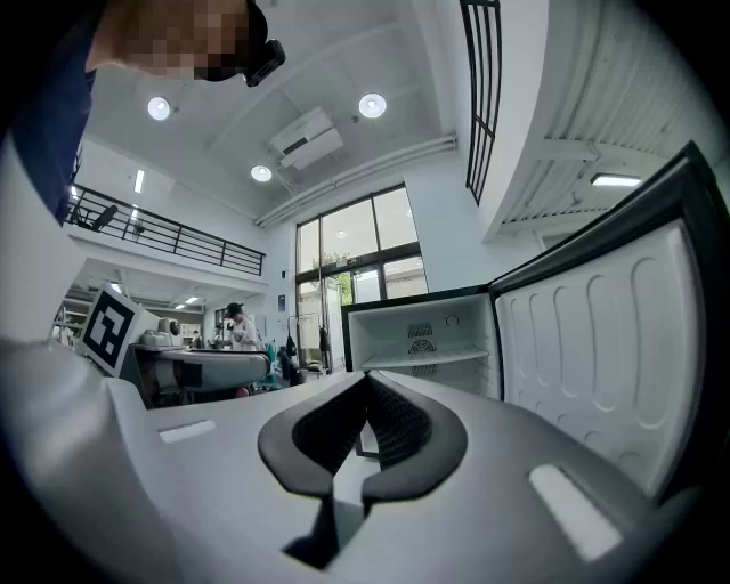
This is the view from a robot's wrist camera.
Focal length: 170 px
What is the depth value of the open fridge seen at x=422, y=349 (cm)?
57.4 centimetres or so.
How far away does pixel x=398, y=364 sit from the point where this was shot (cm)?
Maybe 44.1 centimetres.
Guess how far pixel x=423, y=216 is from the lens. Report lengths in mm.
Somewhere near 3189 millimetres.
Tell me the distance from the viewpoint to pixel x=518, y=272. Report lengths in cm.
The depth is 22.7 centimetres.
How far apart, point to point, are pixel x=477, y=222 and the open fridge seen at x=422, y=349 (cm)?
Straight line: 312.1 centimetres.
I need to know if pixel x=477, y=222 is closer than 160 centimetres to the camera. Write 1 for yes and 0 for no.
0
